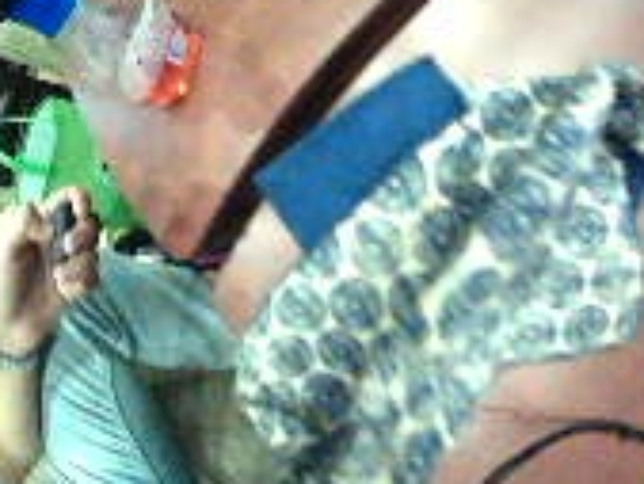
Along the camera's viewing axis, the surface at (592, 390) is 15.8 cm out.
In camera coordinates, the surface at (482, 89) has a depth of 18.3 cm.
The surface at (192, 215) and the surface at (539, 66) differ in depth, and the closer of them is the surface at (539, 66).
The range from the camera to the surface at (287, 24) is 25.0 cm.
